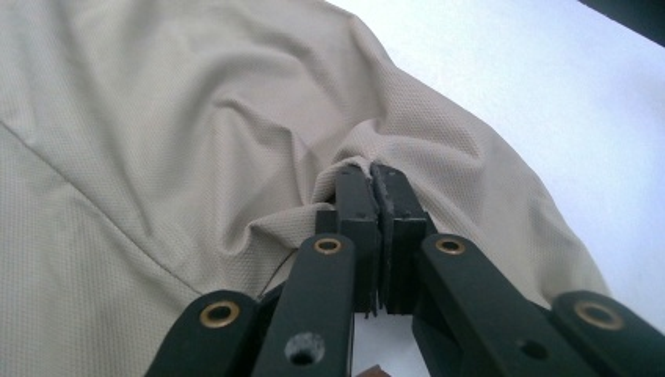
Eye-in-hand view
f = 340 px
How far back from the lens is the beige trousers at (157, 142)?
14.0 centimeters.

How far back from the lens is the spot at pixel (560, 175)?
18.0 centimeters.

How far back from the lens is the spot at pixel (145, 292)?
10.3 centimeters.

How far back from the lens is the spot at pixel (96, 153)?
12.7 centimeters.

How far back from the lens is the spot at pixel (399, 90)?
16.6 centimeters.

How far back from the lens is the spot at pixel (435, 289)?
6.6 centimeters.

